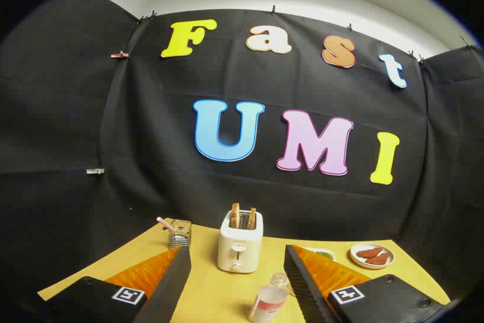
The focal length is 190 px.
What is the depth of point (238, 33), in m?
0.787
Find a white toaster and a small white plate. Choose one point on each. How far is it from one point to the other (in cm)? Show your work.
White toaster: pixel (240, 242), depth ≈ 47.1 cm
Small white plate: pixel (372, 255), depth ≈ 54.0 cm
Difference across the image ≈ 52.2 cm
Depth difference = 54.0 − 47.1 = 6.9 cm
Distance = √(difference across the image² + depth difference²) = √(52.2² + 6.9²) = 52.7 cm
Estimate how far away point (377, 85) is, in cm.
76.5
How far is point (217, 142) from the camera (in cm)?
83.8
